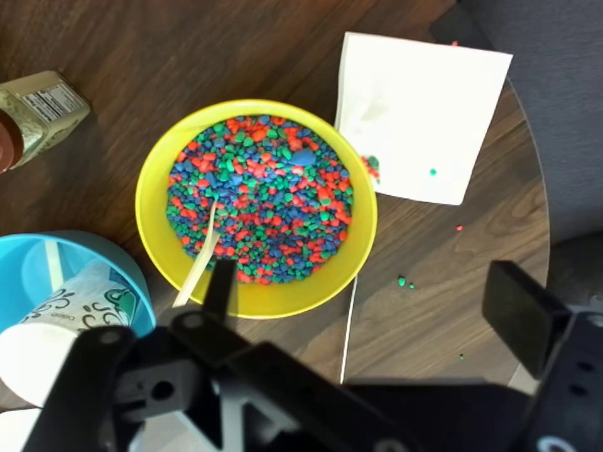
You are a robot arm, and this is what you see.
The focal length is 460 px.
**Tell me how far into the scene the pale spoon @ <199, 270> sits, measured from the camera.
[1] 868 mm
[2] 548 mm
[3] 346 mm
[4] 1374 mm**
[3]

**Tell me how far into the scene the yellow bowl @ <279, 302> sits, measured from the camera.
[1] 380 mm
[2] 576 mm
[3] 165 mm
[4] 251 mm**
[1]

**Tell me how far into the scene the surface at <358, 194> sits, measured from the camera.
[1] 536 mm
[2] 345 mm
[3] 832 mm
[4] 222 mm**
[2]

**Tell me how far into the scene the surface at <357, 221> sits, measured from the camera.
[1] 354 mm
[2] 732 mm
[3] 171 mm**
[1]

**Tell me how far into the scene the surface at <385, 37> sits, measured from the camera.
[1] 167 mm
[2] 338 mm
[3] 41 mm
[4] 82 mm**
[2]

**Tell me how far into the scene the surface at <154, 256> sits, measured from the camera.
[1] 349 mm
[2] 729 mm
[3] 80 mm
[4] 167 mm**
[1]

